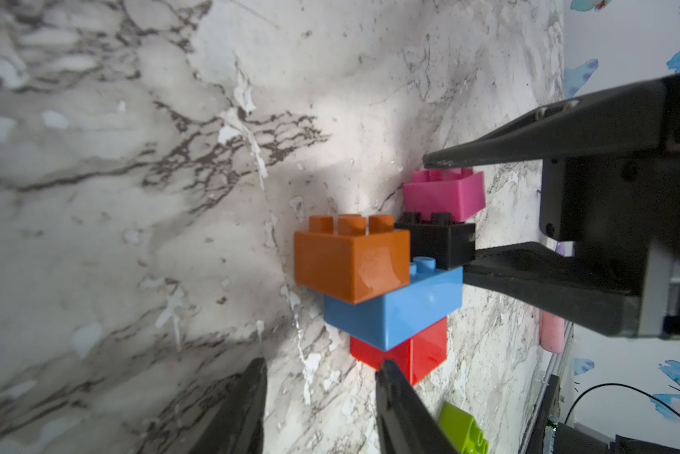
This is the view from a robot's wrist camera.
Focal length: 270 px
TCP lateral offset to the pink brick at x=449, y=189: Right 6.0 cm.
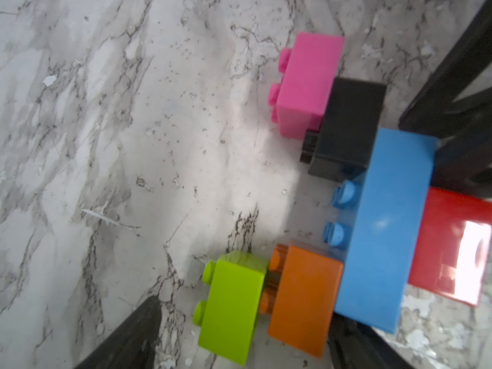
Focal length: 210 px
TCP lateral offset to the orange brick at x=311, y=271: Right 2.5 cm.
